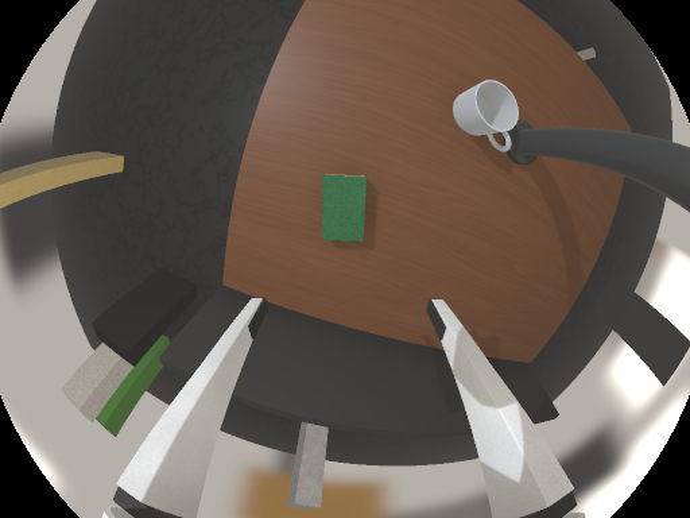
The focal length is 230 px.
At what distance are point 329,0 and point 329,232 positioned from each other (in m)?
0.464

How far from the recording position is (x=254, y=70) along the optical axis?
3.251 feet

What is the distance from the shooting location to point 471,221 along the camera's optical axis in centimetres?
39.8

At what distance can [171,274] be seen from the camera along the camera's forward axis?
1.537 meters

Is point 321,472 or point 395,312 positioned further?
point 321,472

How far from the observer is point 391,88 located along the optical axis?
312 mm

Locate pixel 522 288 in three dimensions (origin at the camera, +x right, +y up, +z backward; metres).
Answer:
(0.439, -0.072, -0.451)

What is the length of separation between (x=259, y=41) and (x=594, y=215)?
181.4cm

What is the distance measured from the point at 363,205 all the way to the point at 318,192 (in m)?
0.086

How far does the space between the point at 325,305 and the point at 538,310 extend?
1.931 ft

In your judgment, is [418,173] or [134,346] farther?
[134,346]

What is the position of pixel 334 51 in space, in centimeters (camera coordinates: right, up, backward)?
(-1.8, 35.9, -28.7)

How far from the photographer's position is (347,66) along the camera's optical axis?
0.299 metres

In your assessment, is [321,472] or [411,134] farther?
[321,472]

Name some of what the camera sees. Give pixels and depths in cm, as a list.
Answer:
- sponge [344,207]: 36.4 cm
- mug [492,109]: 30.0 cm

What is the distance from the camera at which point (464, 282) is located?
44.9 centimetres

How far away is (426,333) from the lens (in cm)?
50.6

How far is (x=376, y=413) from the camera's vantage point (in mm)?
331
